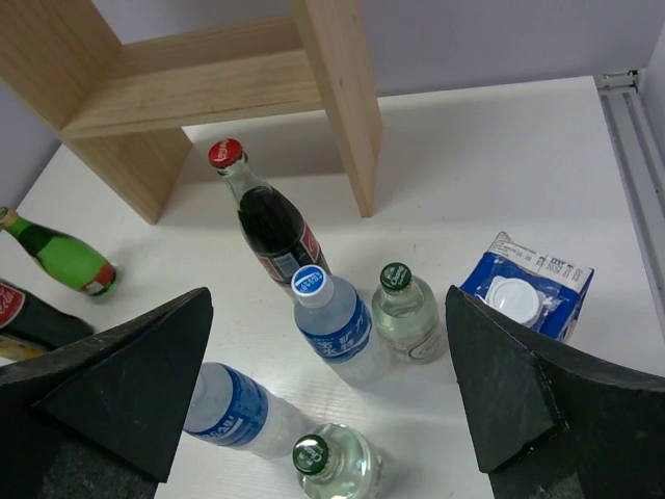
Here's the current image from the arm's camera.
The estimated distance from the surface at 68,75 to the surface at 78,452 is 640 mm.
The picture puts the surface at 427,254 at a depth of 550 mm.
Measured from the camera, the surface at 558,455 is 71 mm away.
